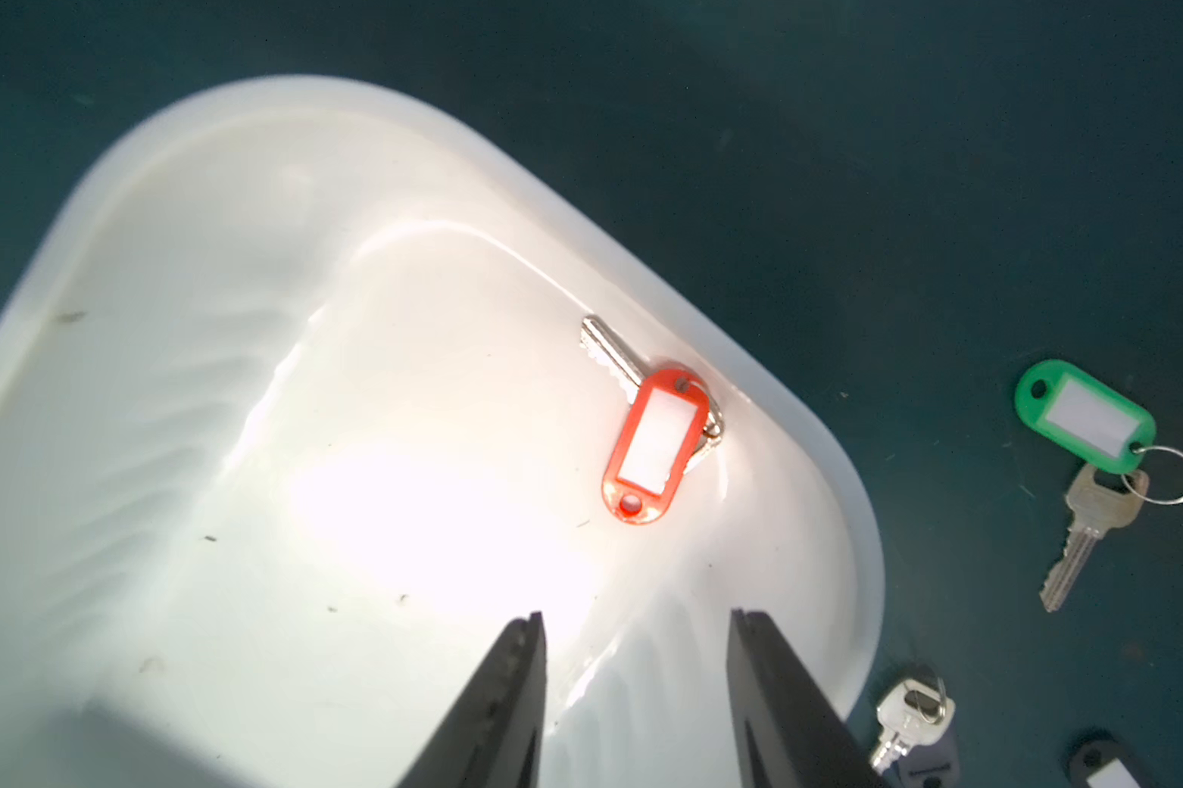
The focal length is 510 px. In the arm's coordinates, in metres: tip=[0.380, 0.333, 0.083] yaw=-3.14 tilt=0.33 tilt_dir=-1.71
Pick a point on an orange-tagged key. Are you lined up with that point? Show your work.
Orange-tagged key: pixel (661, 434)
Going straight down, the gripper lands at: (617, 518)
Gap right in the picture ≈ 0.013 m
Gap up in the picture ≈ 0.026 m
Picture right, in the arm's axes = (cos(yaw), sin(yaw)) = (cos(-3.14), sin(-3.14)) = (-1.000, -0.002)
Picture up, in the arm's axes = (-sin(yaw), cos(yaw)) = (0.002, -1.000)
Move = gap right * picture right + gap up * picture up = 0.013 * (-1.000, -0.002) + 0.026 * (0.002, -1.000) = (-0.013, -0.026) m
Goal = tip + move = (0.380, 0.333) + (-0.013, -0.026) = (0.367, 0.307) m
Distance to move = sqrt((-0.013)^2 + (-0.026)^2) = 0.029 m
Lined up (within 0.02 m)? 0.029 >= 0.02, so no
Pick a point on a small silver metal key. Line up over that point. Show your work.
Small silver metal key: pixel (1106, 509)
Going straight down, the gripper lands at: (617, 518)
Gap right in the picture ≈ 0.165 m
Gap up in the picture ≈ 0.000 m
Picture right, in the arm's axes = (cos(yaw), sin(yaw)) = (cos(-3.14), sin(-3.14)) = (-1.000, -0.002)
Picture up, in the arm's axes = (-sin(yaw), cos(yaw)) = (0.002, -1.000)
Move = gap right * picture right + gap up * picture up = 0.165 * (-1.000, -0.002) + 0.000 * (0.002, -1.000) = (-0.165, 0.000) m
Goal = tip + move = (0.380, 0.333) + (-0.165, 0.000) = (0.215, 0.333) m
Distance to move = sqrt((-0.165)^2 + 0.000^2) = 0.165 m
Lined up already (within 0.02 m)? 0.165 >= 0.02, so no
